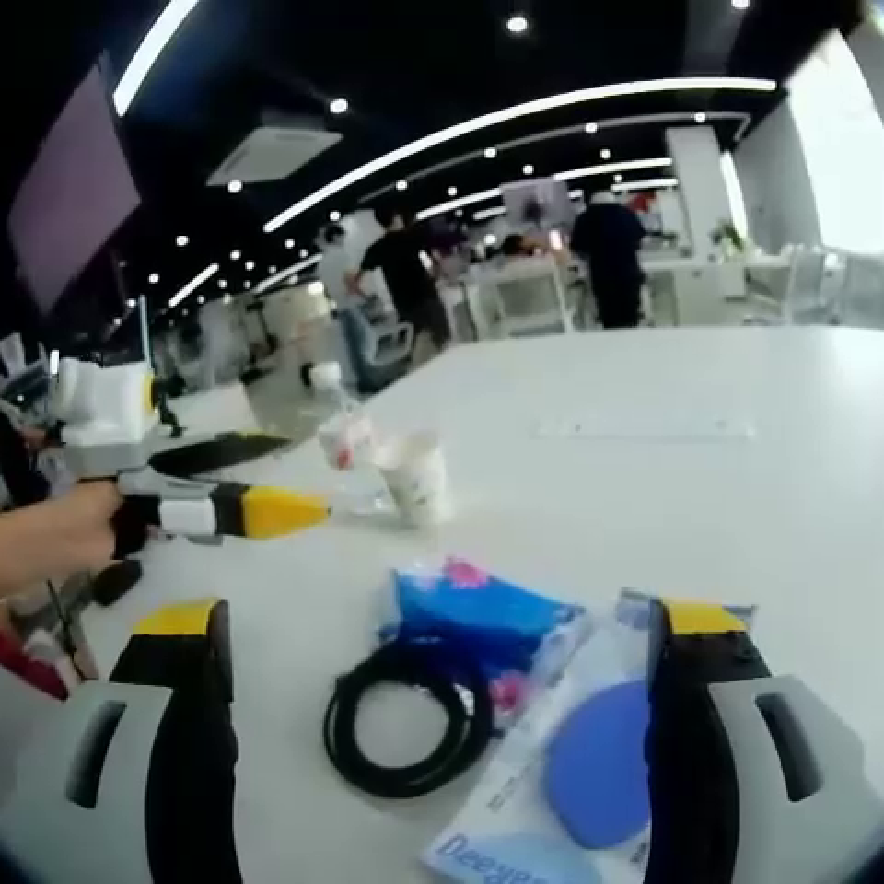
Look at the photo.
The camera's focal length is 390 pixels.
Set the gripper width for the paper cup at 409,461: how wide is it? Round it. About 0.06m
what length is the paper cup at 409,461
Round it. About 0.09m
